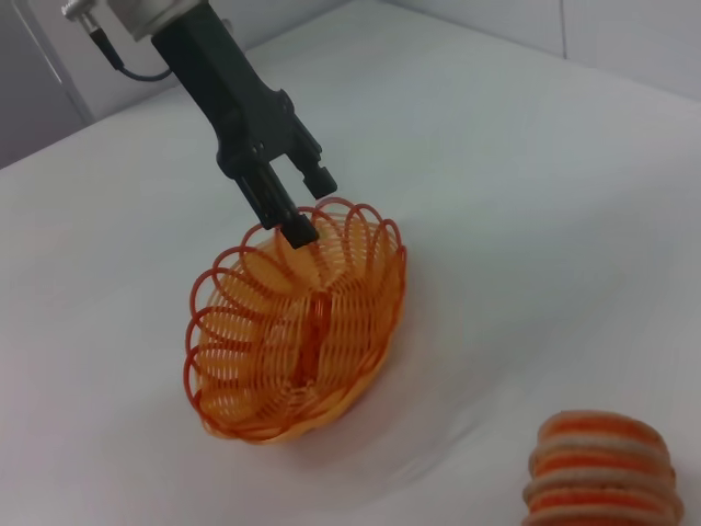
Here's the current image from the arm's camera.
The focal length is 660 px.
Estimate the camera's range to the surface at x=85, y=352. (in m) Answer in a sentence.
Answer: Relative to the camera, the surface at x=85, y=352 sits at a depth of 0.479 metres.
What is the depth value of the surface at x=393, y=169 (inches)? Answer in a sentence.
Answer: In this image, the depth of the surface at x=393, y=169 is roughly 21.8 inches.
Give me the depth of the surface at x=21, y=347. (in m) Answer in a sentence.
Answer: The estimated depth of the surface at x=21, y=347 from the camera is 0.504 metres.
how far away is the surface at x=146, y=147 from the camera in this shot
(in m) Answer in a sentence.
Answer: The surface at x=146, y=147 sits 0.726 metres from the camera.
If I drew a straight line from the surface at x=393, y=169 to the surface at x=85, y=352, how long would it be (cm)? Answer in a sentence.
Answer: The surface at x=393, y=169 and the surface at x=85, y=352 are 27.6 centimetres apart.
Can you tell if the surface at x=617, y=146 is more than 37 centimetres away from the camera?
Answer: Yes.
